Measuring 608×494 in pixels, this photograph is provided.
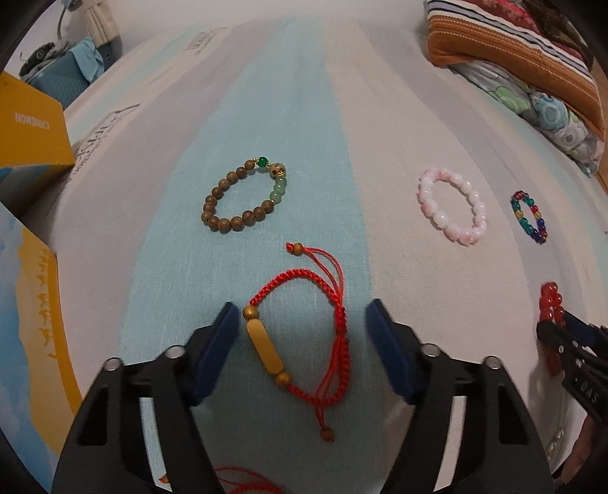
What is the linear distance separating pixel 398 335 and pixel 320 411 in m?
0.054

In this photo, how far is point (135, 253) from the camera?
0.133 meters

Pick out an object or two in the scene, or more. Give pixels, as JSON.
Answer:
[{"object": "pillows", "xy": [532, 68]}, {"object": "red cord bracelet", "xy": [300, 334]}, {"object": "wooden bead bracelet", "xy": [243, 198]}]

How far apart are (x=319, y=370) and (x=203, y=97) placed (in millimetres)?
347

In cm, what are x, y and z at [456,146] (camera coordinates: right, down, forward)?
(17.7, -11.8, 20.6)

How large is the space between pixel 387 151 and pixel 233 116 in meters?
0.164

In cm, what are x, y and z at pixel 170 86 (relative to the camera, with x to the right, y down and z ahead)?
(-24.6, -30.6, 30.5)

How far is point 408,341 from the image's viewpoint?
7.8 cm

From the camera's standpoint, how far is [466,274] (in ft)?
0.423

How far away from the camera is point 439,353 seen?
2.68 inches

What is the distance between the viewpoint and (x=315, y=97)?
0.245 meters

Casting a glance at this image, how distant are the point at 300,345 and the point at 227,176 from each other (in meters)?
0.124

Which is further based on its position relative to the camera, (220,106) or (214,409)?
(220,106)

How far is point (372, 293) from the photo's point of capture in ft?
0.407

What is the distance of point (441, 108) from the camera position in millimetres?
269

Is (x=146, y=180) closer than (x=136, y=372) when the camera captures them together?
No

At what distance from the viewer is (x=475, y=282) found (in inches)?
4.96
